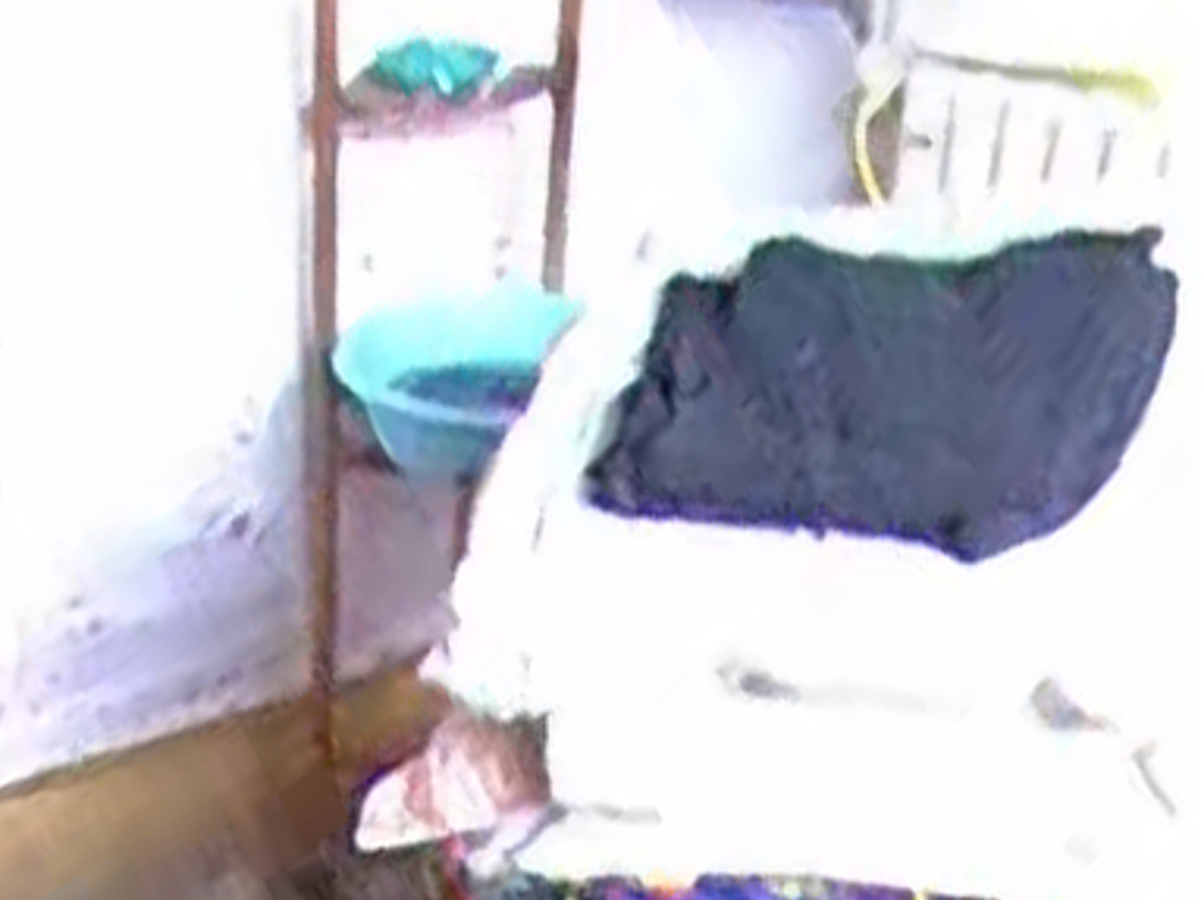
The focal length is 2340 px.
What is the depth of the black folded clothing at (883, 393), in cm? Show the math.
Edges: (615, 405), (1158, 386)
True size ~ 33.4 cm
Size in pixels = sqrt((1158 - 615)**2 + (405 - 386)**2) = 543 px
Distance = focal length * true size / size in pixels = 2340 * 33.4 / 543 = 143.9 cm
